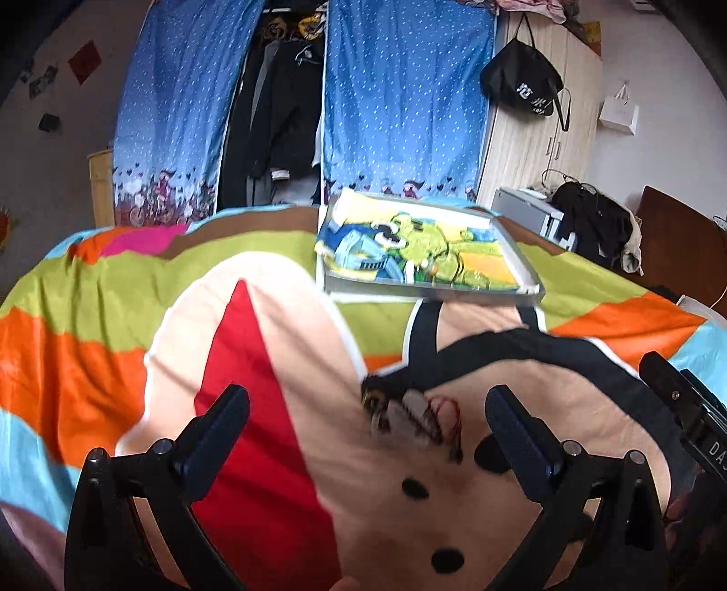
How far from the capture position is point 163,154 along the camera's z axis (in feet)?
2.618

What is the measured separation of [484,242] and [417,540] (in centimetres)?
51.0

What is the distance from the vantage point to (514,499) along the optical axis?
197 mm

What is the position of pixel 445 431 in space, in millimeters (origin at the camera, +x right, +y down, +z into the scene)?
(92, 143, 288)

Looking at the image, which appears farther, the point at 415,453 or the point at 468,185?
the point at 468,185

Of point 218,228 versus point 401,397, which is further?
point 218,228

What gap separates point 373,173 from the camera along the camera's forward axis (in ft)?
3.313

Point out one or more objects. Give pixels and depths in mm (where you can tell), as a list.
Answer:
- bright cartoon-print spread [113,309]
- shallow white tray [530,278]: 420 mm
- black bag [522,86]

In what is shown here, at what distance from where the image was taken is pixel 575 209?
0.747m

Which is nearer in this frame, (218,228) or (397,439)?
(397,439)

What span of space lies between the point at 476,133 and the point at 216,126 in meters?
1.019

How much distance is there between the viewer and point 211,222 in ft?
1.617

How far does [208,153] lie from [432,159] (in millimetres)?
865

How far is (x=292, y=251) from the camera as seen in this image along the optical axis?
0.387 metres

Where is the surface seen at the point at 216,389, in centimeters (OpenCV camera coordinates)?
(-15.9, 8.9, 25.8)

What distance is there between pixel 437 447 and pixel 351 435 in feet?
0.322

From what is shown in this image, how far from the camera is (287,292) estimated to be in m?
0.348

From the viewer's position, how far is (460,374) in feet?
1.078
